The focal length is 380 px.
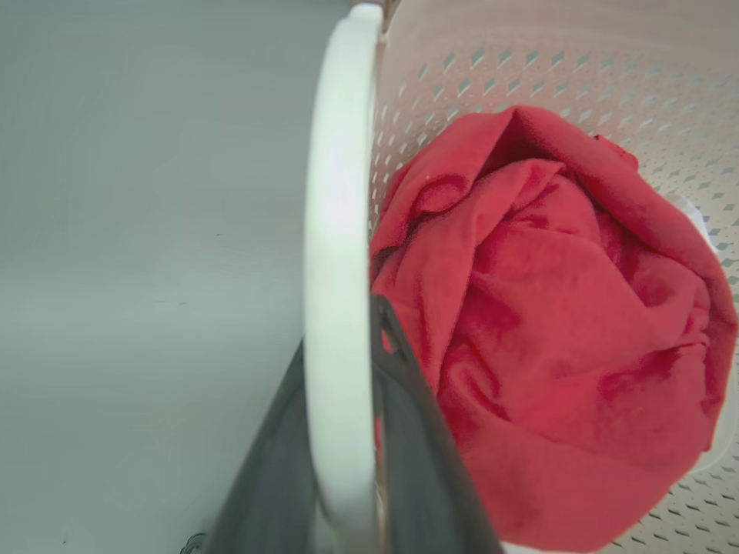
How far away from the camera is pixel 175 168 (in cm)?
31.7

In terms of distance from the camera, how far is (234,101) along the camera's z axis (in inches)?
12.82

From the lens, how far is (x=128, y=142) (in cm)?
31.0

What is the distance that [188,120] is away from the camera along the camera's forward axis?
31.8 cm

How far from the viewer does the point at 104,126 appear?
0.31 meters

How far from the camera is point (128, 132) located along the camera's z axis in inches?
12.22

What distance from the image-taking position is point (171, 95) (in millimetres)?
316
